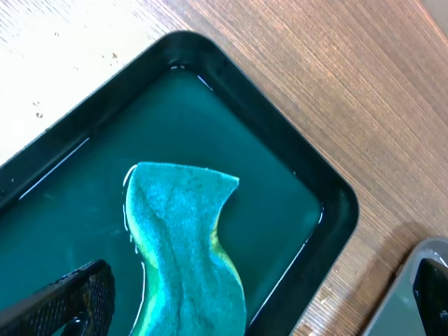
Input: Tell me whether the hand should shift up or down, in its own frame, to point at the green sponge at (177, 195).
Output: down
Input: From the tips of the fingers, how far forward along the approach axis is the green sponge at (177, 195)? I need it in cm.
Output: approx. 8.9cm
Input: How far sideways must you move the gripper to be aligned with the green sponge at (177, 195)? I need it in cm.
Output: left by 5.2cm
